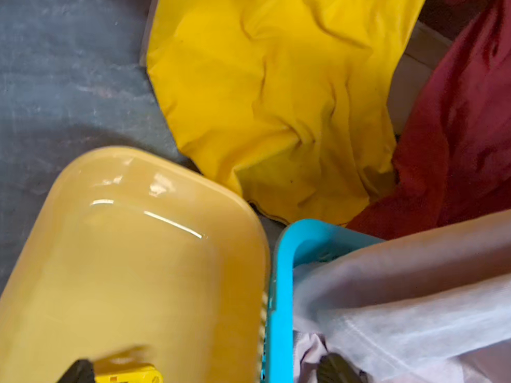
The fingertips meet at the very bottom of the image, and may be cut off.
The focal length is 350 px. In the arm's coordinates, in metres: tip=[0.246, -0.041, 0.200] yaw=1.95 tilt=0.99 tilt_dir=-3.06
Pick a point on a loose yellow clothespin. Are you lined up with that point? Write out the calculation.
Loose yellow clothespin: pixel (131, 382)
Where the gripper would land if lowered vertically: (99, 364)
Offset right in the image ≈ 0.020 m
Offset up in the image ≈ -0.010 m
Image right, in the arm's axes = (cos(yaw), sin(yaw)) = (cos(1.95), sin(1.95)) = (-0.370, 0.929)
Image up, in the arm's axes = (-sin(yaw), cos(yaw)) = (-0.929, -0.370)
Move = offset right × image right + offset up × image up = 0.020 × (-0.370, 0.929) + (-0.010) × (-0.929, -0.370) = (0.002, 0.022) m
Target = tip + move = (0.246, -0.041) + (0.002, 0.022) = (0.248, -0.019) m
Distance to move = √(0.002² + 0.022²) = 0.022 m
Lined up (within 0.02 m)? 0.022 ≥ 0.02, so no
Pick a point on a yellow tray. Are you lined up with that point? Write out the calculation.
Yellow tray: pixel (143, 277)
Where the gripper would land if lowered vertically: (99, 364)
Offset right in the image ≈ 0.027 m
Offset up in the image ≈ 0.059 m
Image right, in the arm's axes = (cos(yaw), sin(yaw)) = (cos(1.95), sin(1.95)) = (-0.370, 0.929)
Image up, in the arm's axes = (-sin(yaw), cos(yaw)) = (-0.929, -0.370)
Move = offset right × image right + offset up × image up = 0.027 × (-0.370, 0.929) + 0.059 × (-0.929, -0.370) = (-0.065, 0.003) m
Target = tip + move = (0.246, -0.041) + (-0.065, 0.003) = (0.181, -0.038) m
Distance to move = √((-0.065)² + 0.003²) = 0.065 m
Lined up (within 0.02 m)? 0.065 ≥ 0.02, so no
